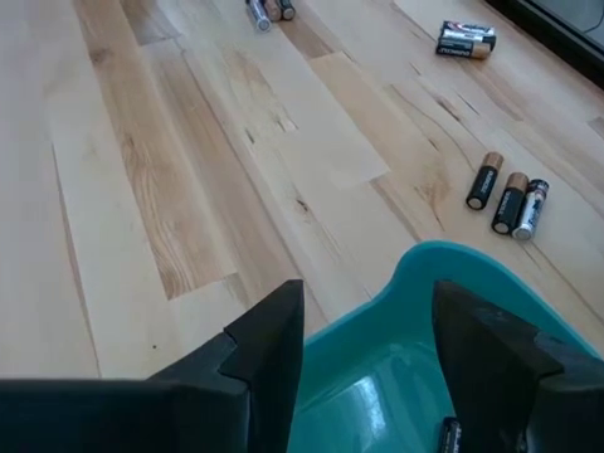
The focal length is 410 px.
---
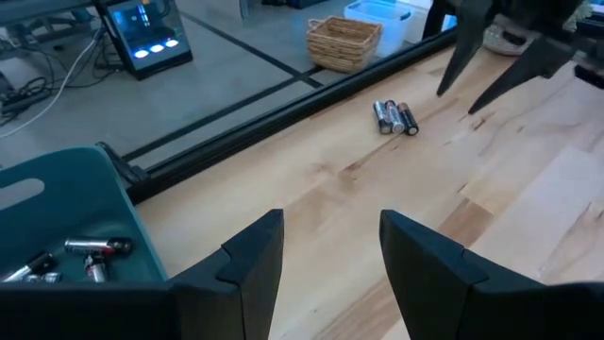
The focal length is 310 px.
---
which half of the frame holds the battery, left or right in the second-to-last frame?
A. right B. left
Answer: A
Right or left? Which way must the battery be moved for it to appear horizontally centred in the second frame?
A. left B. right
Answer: B
